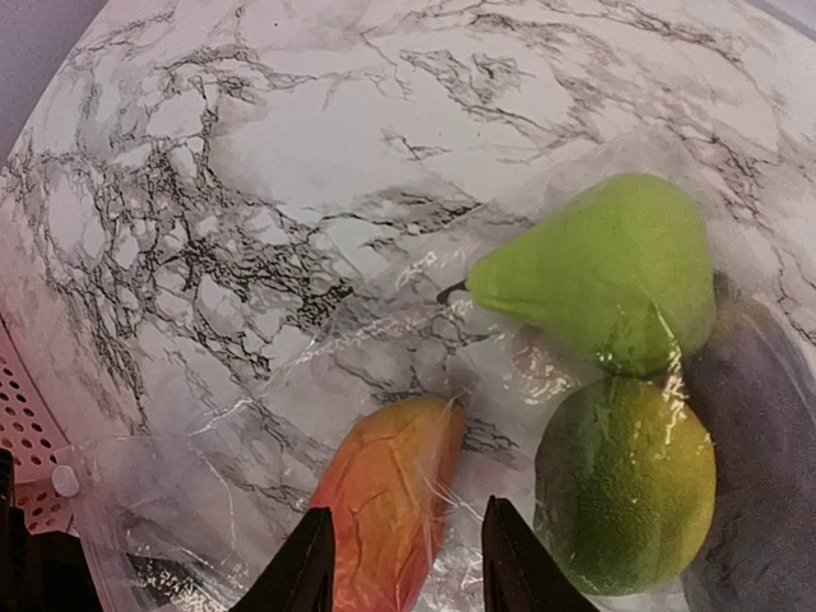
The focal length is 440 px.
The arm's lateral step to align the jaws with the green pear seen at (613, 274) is 2.5 inches right.
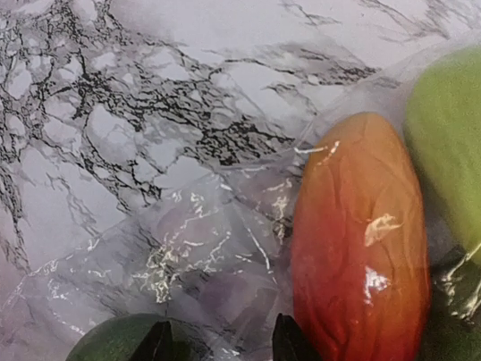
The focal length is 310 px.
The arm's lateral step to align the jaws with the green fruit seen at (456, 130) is 2.8 inches right.
